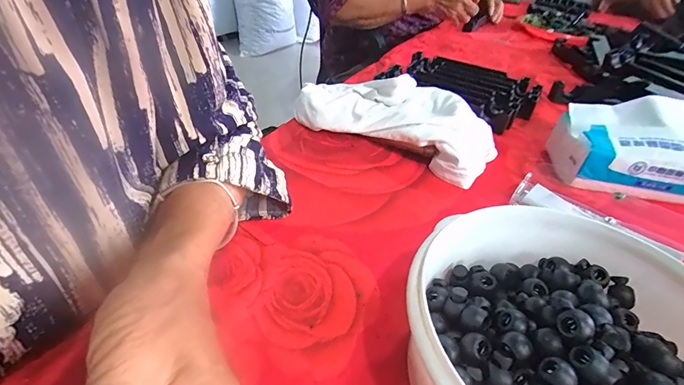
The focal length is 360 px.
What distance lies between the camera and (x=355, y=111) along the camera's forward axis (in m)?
0.418

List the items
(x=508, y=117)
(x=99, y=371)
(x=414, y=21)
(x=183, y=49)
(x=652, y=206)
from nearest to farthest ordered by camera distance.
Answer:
1. (x=99, y=371)
2. (x=183, y=49)
3. (x=652, y=206)
4. (x=508, y=117)
5. (x=414, y=21)

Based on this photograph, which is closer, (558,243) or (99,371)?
(99,371)

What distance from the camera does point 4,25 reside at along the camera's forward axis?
15.1cm

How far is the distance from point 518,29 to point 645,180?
0.688 m

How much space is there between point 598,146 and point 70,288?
44.2 cm

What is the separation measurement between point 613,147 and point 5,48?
46.2 centimetres

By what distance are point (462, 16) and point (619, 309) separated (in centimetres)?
75.8

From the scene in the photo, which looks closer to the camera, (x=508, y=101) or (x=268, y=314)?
(x=268, y=314)

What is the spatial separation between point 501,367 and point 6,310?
0.237 meters

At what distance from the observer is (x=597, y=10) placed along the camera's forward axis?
127.9 cm

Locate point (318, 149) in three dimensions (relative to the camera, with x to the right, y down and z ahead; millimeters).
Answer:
(-26, -48, 410)

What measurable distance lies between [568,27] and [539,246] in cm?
90.2

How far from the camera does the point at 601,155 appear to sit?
1.160ft

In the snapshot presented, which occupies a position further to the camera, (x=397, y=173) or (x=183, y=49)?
(x=397, y=173)

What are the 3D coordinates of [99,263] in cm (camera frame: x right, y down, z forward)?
(-14.0, 4.1, 20.9)

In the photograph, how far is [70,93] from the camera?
176 millimetres

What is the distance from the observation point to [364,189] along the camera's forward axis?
35.9 cm

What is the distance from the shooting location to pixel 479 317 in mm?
197

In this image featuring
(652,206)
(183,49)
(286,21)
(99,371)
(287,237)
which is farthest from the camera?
(286,21)

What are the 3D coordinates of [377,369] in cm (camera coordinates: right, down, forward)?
(2.1, 10.7, 21.8)

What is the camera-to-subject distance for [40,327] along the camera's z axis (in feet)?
0.626

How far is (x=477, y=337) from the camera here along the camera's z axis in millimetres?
191
